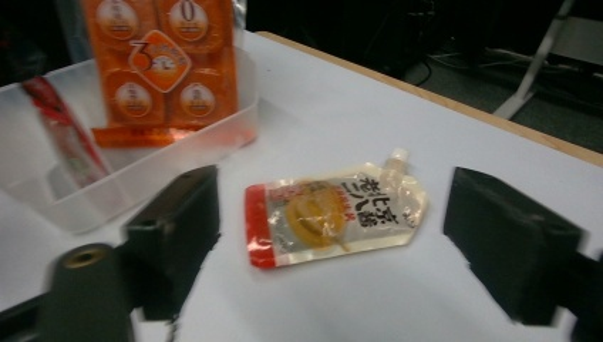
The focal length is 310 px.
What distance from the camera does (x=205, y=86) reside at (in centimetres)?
33.5

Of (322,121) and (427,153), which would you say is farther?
(322,121)

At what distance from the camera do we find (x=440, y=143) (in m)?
0.35

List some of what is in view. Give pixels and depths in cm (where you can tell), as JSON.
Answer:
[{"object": "red packet", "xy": [64, 134], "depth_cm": 24.7}, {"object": "orange package", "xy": [159, 67], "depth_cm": 32.2}, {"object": "clear tub", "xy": [150, 167]}, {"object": "white tabletop", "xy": [398, 113], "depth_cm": 39.1}, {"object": "spouted pouch", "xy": [334, 214], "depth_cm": 26.0}]

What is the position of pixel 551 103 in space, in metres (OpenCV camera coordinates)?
(1.192, -0.323, 1.454)

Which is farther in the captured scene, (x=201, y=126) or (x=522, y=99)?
(x=522, y=99)

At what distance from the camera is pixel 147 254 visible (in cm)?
6.4

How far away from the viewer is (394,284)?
0.761ft

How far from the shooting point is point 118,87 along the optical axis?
1.078 ft

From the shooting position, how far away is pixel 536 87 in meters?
1.54

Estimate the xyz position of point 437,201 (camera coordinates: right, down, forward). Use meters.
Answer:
(0.128, 0.028, 0.287)

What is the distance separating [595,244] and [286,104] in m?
0.34

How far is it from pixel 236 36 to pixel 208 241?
0.29 meters

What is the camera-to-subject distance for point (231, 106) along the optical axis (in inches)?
13.83

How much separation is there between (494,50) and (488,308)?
1952 millimetres

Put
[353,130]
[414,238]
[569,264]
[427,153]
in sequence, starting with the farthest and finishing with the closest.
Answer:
[353,130] → [427,153] → [414,238] → [569,264]

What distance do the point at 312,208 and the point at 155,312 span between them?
7.87 inches

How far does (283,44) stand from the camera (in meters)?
0.56
